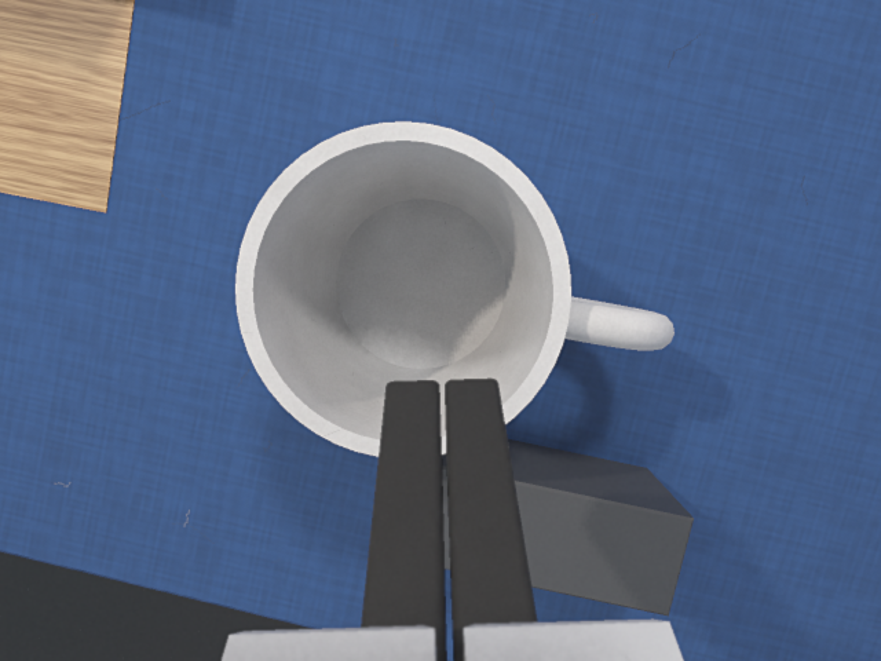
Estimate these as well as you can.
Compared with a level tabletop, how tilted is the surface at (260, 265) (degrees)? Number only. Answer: 88
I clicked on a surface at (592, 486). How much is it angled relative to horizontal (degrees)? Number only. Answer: 90
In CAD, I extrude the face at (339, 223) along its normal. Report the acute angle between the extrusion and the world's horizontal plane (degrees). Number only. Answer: 7
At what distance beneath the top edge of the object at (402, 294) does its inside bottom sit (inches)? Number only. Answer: 2.8
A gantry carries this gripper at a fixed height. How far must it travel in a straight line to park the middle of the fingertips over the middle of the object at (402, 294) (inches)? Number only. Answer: 0.9
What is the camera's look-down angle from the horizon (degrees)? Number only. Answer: 84
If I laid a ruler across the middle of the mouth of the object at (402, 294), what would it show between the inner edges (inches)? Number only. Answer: 2.8
